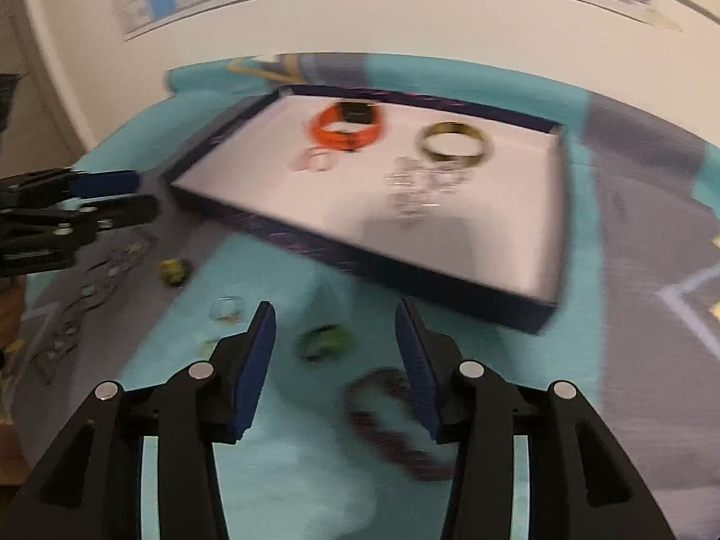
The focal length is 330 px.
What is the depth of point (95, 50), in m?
0.68
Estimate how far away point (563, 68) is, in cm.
24.6
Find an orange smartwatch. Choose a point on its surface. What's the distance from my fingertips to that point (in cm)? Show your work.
Where the fingertips would meet: pixel (335, 317), depth ≈ 12.9 cm
Orange smartwatch: pixel (367, 113), depth ≈ 29.6 cm
Forward = object depth − fingertip depth = 29.6 − 12.9 = 16.7 cm
Right of the fingertips ≈ 3.2 cm
Down from the fingertips ≈ -14.5 cm
Total distance = √(forward² + right² + down²) = √(16.7² + 3.2² + (-14.5)²) = 22.3 cm
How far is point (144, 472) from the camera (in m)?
0.12
